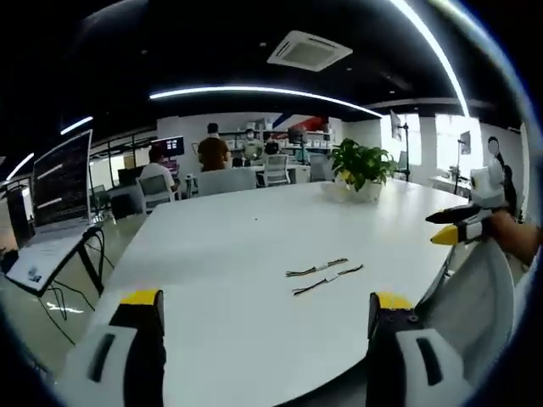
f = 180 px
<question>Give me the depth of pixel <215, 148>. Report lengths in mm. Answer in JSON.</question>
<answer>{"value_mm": 2441}</answer>
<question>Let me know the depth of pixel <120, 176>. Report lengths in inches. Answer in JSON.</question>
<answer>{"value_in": 134.5}</answer>
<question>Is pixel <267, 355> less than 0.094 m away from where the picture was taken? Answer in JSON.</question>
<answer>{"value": false}</answer>
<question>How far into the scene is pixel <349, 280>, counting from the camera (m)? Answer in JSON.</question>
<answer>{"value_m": 0.331}</answer>
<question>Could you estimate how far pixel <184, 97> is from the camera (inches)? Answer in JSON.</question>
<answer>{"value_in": 150.7}</answer>
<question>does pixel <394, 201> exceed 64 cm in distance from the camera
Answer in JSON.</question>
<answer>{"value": true}</answer>
